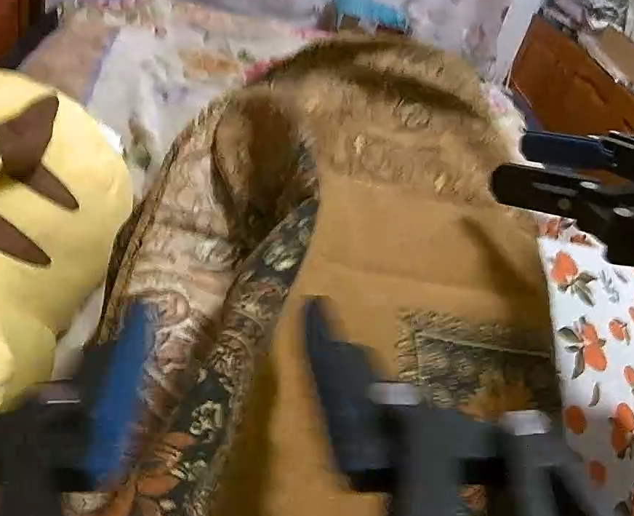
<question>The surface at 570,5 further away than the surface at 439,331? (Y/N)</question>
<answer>Y</answer>
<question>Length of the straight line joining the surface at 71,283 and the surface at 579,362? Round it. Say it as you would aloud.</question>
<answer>forty centimetres</answer>
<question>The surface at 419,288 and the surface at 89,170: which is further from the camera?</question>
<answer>the surface at 89,170</answer>
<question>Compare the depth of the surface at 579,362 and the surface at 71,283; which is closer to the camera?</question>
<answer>the surface at 579,362</answer>
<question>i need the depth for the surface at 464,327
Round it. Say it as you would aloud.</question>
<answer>eighteen centimetres</answer>
